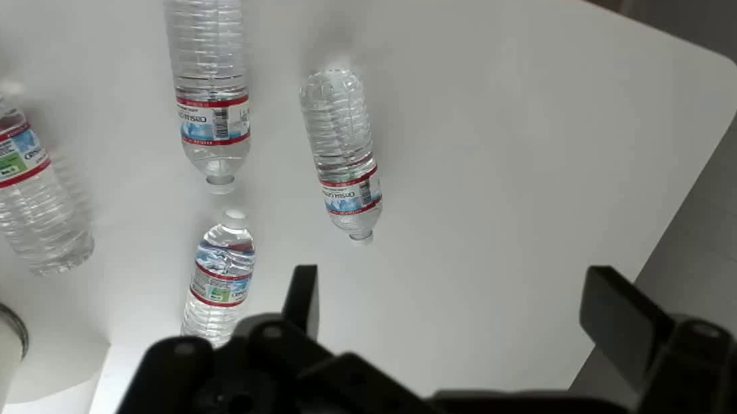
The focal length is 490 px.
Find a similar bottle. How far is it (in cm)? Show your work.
Pixel: (202, 6)
Edges: (175, 90), (245, 83)
Span in pixels = √((245 - 175)² + (90 - 83)²) = 70 px
True span ≈ 6.1 cm
Depth = focal length · true span / span in pixels = 490 · 6.1 / 70 = 42.7 cm
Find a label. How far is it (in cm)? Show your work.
Pixel: (214, 122)
Edges: (181, 122), (248, 120)
Span in pixels = √((248 - 181)² + (122 - 120)²) = 67 px
True span ≈ 6.0 cm
Depth = focal length · true span / span in pixels = 490 · 6.0 / 67 = 43.9 cm
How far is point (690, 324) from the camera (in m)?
0.119
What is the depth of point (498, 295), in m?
0.732
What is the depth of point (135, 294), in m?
0.568
